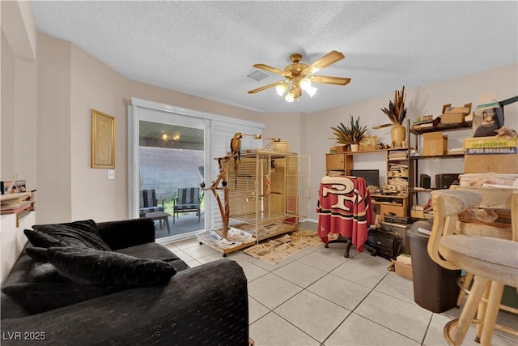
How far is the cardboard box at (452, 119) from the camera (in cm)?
276.2
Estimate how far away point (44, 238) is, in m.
1.09
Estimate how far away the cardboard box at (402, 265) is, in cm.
227.5
